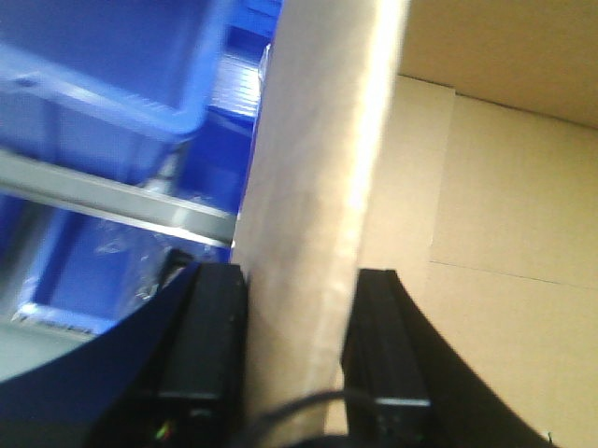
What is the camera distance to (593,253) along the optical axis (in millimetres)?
368

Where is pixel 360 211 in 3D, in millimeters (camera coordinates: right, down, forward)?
(12, 1, 78)

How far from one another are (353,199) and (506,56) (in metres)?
0.281

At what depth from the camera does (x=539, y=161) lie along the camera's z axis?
0.360 metres

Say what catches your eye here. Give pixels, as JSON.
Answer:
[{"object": "grey metal rail", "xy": [112, 200]}]

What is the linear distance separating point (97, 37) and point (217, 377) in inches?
22.21

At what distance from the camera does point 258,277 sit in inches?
4.12

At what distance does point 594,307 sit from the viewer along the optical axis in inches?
14.39

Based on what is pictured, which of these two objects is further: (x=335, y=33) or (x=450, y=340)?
(x=450, y=340)

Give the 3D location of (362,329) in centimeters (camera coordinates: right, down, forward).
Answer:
(1.5, 2.5, 9.1)

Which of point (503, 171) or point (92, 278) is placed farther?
point (92, 278)

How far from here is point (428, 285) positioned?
0.336m

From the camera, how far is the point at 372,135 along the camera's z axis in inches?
3.12

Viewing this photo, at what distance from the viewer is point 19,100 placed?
34.1 cm

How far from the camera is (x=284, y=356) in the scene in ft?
0.273

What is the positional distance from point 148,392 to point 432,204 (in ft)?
0.963

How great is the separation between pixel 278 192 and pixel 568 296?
0.345 m
